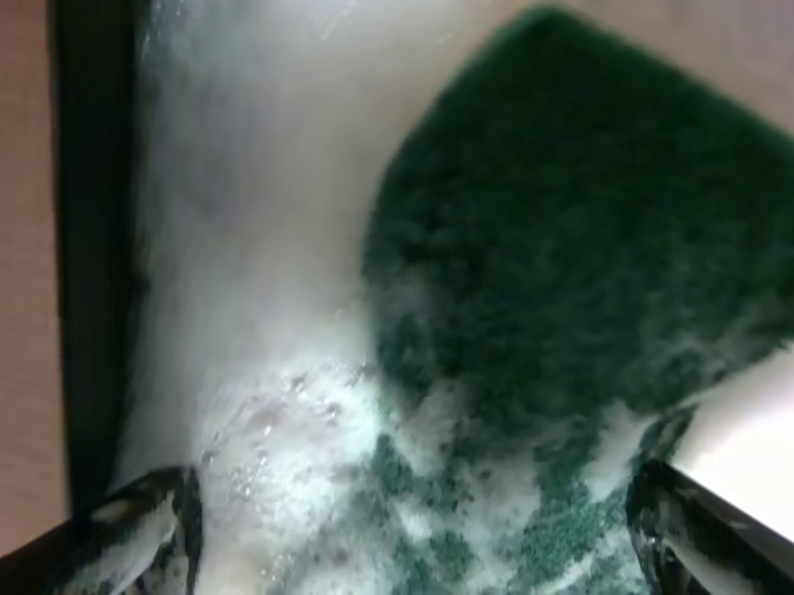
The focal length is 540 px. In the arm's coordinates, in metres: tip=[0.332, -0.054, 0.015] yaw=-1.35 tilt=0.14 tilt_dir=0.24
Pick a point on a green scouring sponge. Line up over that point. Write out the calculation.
Green scouring sponge: at (611, 248)
Spot straight below the gripper: (413, 479)
Error right in the picture ≈ 0.031 m
Error up in the picture ≈ 0.043 m
Picture right, in the arm's axes = (cos(yaw), sin(yaw)) = (cos(-1.35), sin(-1.35)) = (0.219, -0.976)
Picture up, in the arm's axes = (-sin(yaw), cos(yaw)) = (0.976, 0.219)
Move = error right × picture right + error up × picture up = 0.031 × (0.219, -0.976) + 0.043 × (0.976, 0.219) = (0.049, -0.021) m
New position = tip + move = (0.332, -0.054) + (0.049, -0.021) = (0.381, -0.075) m
Distance to move = √(0.049² + (-0.021)²) = 0.053 m
Lined up before the move (within 0.02 m)? 0.053 ≥ 0.02, so no
